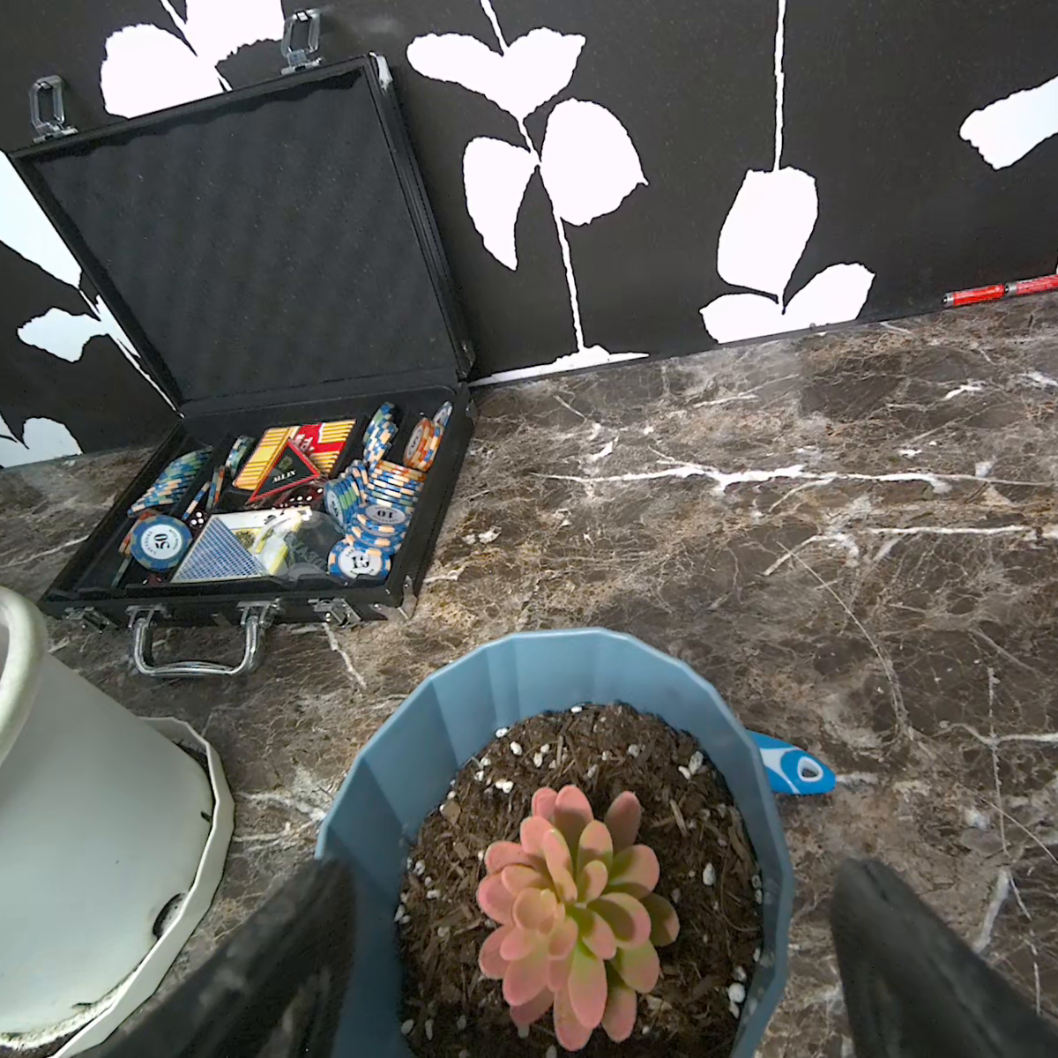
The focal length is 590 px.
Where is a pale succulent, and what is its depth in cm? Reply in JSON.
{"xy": [567, 894], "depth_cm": 17.6}
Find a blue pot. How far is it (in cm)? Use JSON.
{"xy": [532, 674], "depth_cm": 22.0}
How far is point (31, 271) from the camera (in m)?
0.51
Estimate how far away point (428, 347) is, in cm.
47.6
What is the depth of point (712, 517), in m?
0.39
